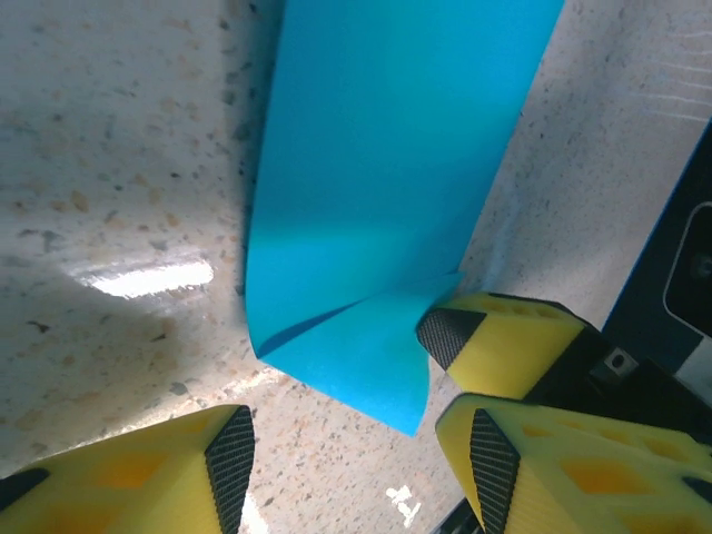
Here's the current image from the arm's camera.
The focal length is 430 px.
### what depth is the spot at pixel (622, 304) at
I need it in centimeters.
about 60.9 cm

### what depth is the spot at pixel (453, 305) at
I need it in centimeters.
about 16.8 cm

### what depth is the spot at pixel (623, 160) at
I need it in centimeters.
about 28.5 cm

### what depth is the spot at pixel (7, 369) at
I need it in centimeters.
about 7.0 cm

### what depth is the spot at pixel (665, 391) at
I need it in centimeters.
about 15.0 cm

### what depth is the spot at pixel (418, 254) at
I need it in centimeters.
about 14.3 cm

### 10 cm: is the spot at pixel (234, 171) farther than that from the camera? Return a boolean.
false

### Measure how far the spot at pixel (622, 304) and the spot at pixel (7, 369) are from each other. I need it in centimeters.
about 69.3 cm

